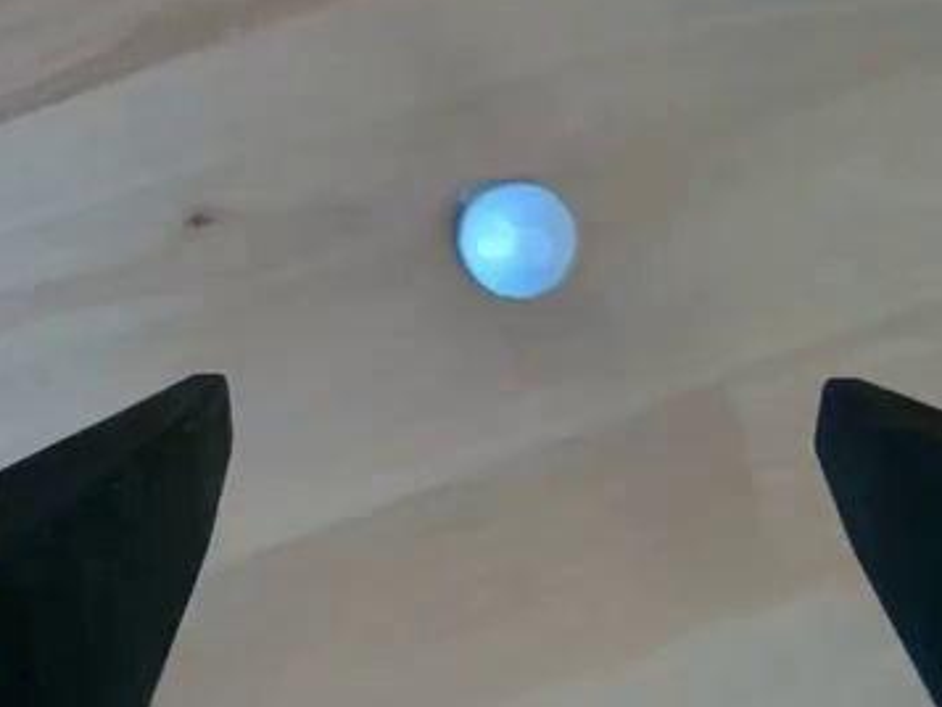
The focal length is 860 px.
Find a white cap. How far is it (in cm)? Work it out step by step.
Location: (518, 241)
Edge pixels: (515, 183), (515, 299)
Size in pixels = 299 - 183 = 116 px
Real size ≈ 1.8 cm
Depth = focal length * real size / size in pixels = 860 * 1.8 / 116 = 13.3 cm
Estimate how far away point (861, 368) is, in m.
0.171
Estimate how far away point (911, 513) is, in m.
0.088
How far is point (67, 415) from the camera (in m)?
0.163
